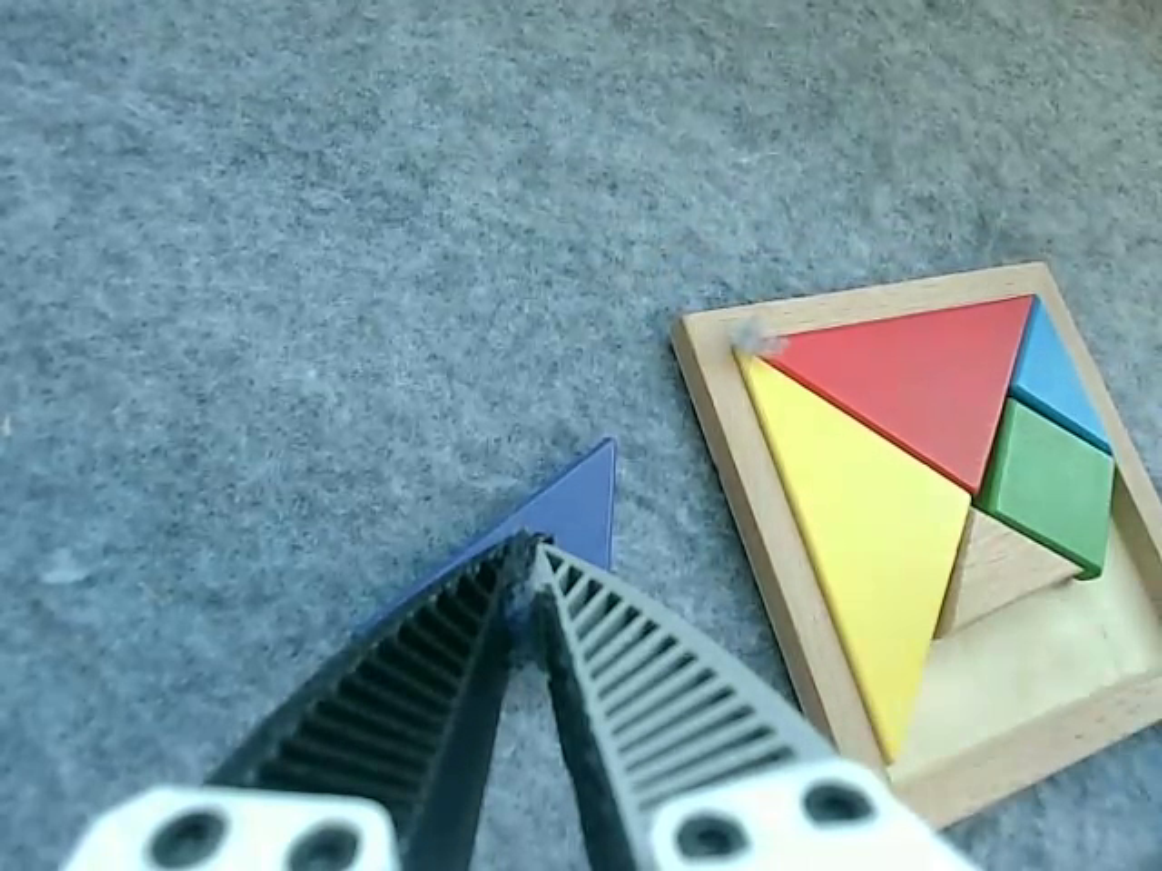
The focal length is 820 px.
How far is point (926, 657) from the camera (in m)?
0.177
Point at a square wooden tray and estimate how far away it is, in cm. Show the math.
Position in the image: (1050, 679)
Endpoints: (869, 289), (1041, 777)
Size in pixels = sqrt((1041 - 869)^2 + (777 - 289)^2) = 517 px
Actual size ≈ 11.5 cm
Distance = focal length * actual size / size in pixels = 820 * 11.5 / 517 = 18.2 cm
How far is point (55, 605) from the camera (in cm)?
13.8
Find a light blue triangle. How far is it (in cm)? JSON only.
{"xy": [1046, 381], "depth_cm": 20.6}
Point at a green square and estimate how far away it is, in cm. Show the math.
Position in the image: (1046, 485)
Endpoints: (992, 456), (1108, 524)
Size in pixels = sqrt((1108 - 992)^2 + (524 - 456)^2) = 134 px
Actual size ≈ 3.3 cm
Distance = focal length * actual size / size in pixels = 820 * 3.3 / 134 = 20.2 cm
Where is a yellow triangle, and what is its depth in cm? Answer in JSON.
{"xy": [877, 516], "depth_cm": 18.1}
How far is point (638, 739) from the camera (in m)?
0.087
